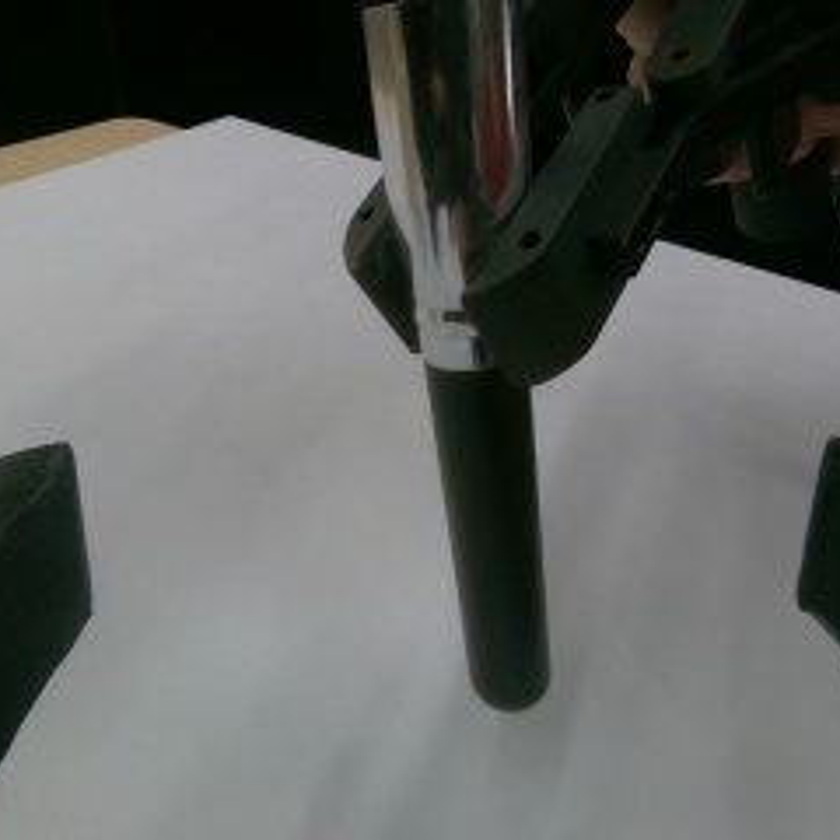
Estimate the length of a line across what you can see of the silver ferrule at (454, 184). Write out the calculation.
Real size ≈ 1.9 cm
Opposite edges: (386, 189), (526, 179)
Size in pixels = √((526 - 386)² + (189 - 179)²) = 140 px
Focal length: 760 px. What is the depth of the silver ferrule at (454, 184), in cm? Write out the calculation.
Depth = focal length × real size / size in pixels = 760 × 1.9 / 140 = 10.3 cm
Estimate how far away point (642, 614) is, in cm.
23.6
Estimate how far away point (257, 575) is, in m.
0.229
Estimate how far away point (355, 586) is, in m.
0.231
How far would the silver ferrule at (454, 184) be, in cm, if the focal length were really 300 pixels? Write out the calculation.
Depth = focal length × real size / size in pixels = 300 × 1.9 / 140 = 4.1 cm
